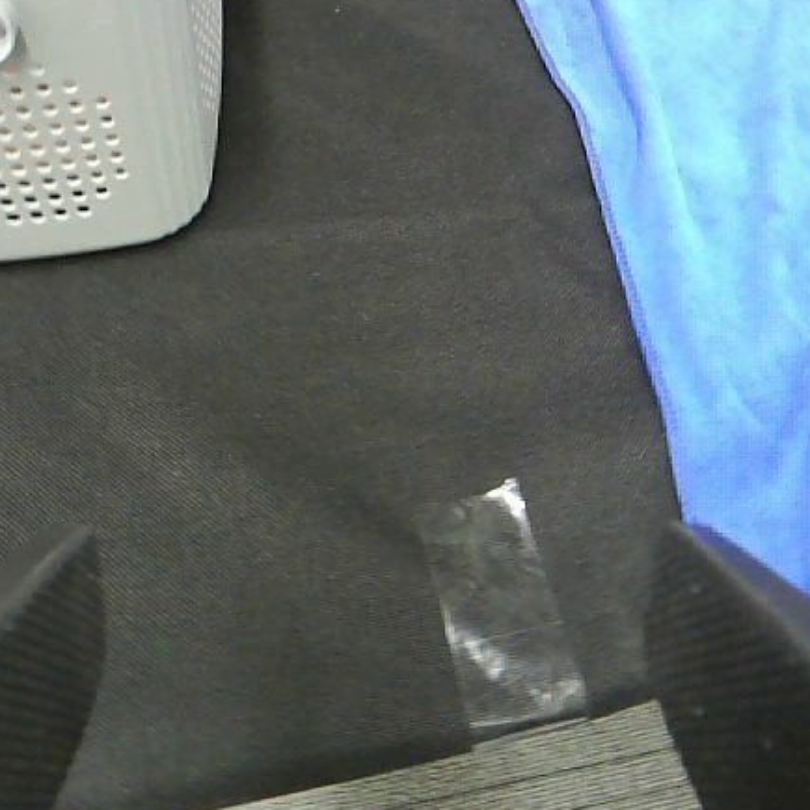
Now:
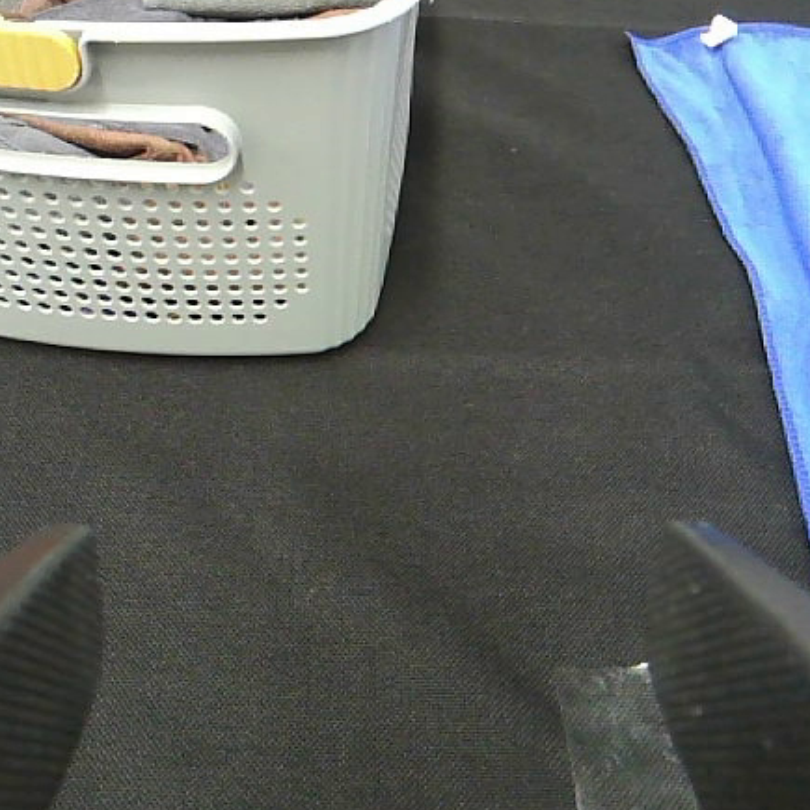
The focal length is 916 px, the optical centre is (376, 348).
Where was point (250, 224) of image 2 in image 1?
[48, 109]
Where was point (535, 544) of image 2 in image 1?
[389, 397]
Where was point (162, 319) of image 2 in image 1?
out of view
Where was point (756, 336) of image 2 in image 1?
[586, 171]
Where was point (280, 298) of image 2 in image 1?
[100, 187]
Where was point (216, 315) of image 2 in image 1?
[36, 213]
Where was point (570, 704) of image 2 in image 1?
[433, 537]
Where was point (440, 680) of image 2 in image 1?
[308, 536]
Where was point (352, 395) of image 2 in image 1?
[196, 279]
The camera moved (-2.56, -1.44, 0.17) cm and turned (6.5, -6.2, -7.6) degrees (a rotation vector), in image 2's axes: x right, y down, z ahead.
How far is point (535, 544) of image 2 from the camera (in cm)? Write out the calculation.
In image 1: (389, 397)
Lens distortion: small
With the camera's turn undone = (389, 397) rotated by (-6.5, 6.2, 7.6) degrees = (476, 511)
Disparity in x = 476 - 535 = -59 px
Pixels from centre = 476 - 376 = 100 px
Depth = (focal length * move right - pixels from centre * move ahead) / disparity = (916 * (-2.56) - 100 * 0.17) / (-59) = (-2344.96 - 17) / (-59) = -2361.96 / (-59) = 40.0 cm
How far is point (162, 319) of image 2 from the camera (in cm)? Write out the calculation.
In image 1: out of view, so can't triangulate
Depth by eye ~ 45.0 cm
